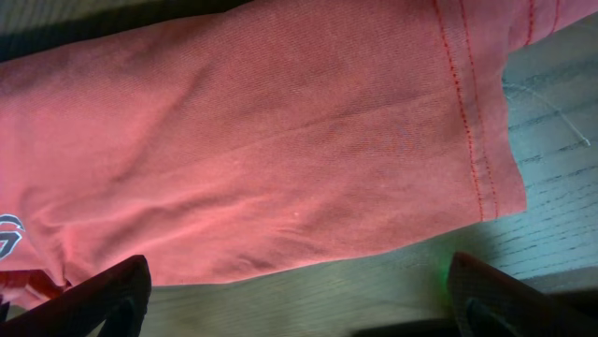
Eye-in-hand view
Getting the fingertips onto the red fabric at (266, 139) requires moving 14 mm left, 25 mm up and 61 mm forward.
